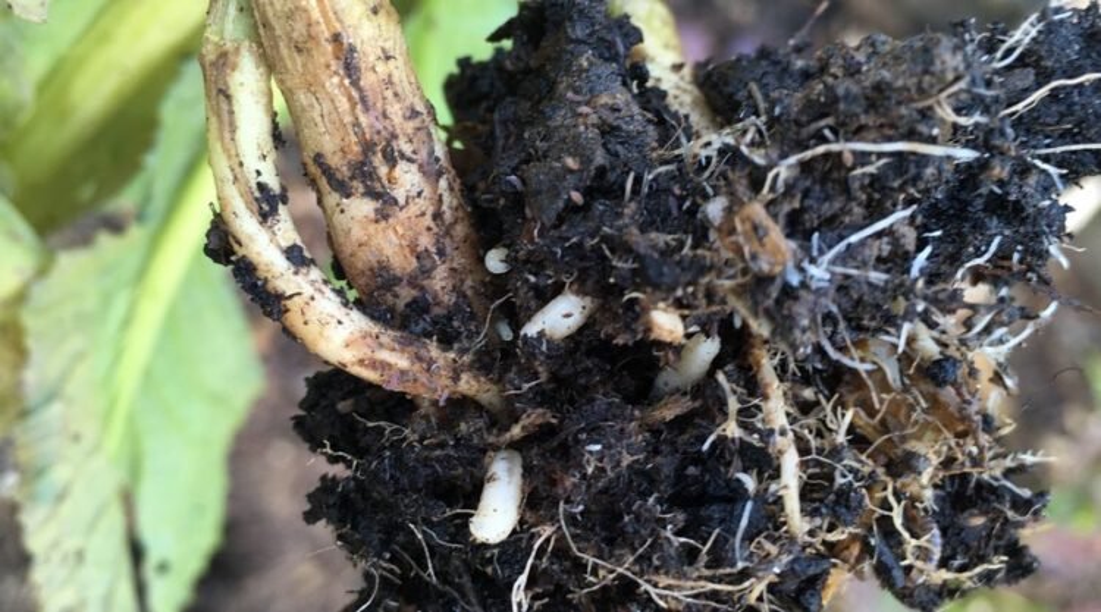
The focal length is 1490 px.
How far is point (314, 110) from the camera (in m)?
0.126
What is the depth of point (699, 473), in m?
0.128
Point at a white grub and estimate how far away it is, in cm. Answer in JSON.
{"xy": [499, 499], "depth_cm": 12.5}
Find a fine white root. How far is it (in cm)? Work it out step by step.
Position in the image: (865, 148)
Edge pixels: (768, 173), (981, 153)
Span in the image = sqrt((981 - 768)**2 + (173 - 153)**2) = 214 px
True span ~ 1.7 cm
Depth = focal length * true span / span in the image = 1490 * 1.7 / 214 = 11.8 cm
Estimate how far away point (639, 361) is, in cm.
13.0
